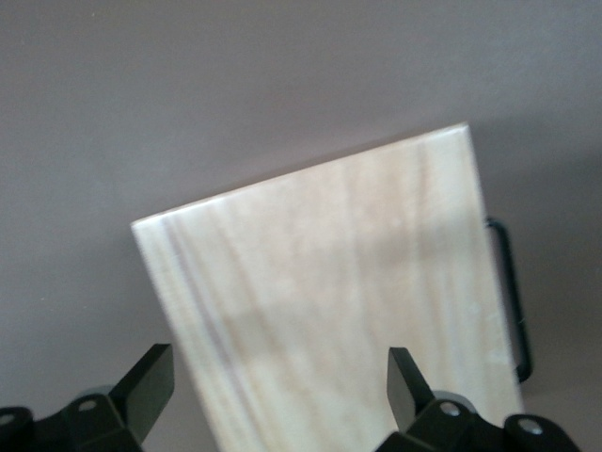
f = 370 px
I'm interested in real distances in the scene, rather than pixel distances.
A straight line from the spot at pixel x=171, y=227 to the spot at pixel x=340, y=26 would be 12.7 inches long.
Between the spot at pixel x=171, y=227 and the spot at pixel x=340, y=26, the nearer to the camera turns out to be the spot at pixel x=171, y=227.
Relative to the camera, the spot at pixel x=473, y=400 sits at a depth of 11.7 inches.
